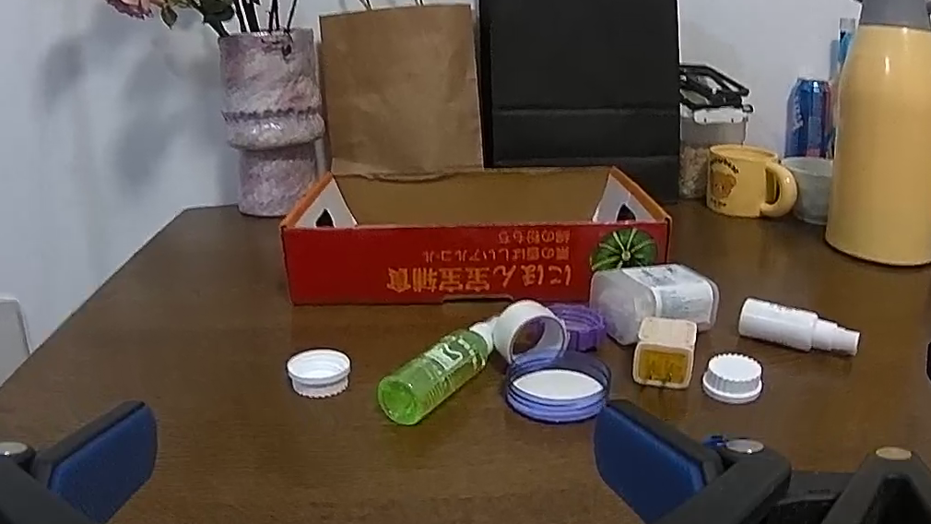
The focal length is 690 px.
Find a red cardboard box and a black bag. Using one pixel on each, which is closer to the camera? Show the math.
Red cardboard box: pixel (465, 234), depth ≈ 55.7 cm
Black bag: pixel (578, 39), depth ≈ 82.1 cm
Comparison: 55.7 < 82.1
Closer: red cardboard box
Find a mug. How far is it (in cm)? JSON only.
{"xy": [748, 176], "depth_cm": 77.2}
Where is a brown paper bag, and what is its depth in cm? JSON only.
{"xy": [399, 77], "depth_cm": 88.9}
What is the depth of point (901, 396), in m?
0.359
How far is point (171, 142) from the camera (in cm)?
98.7
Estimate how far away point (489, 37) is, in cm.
83.1
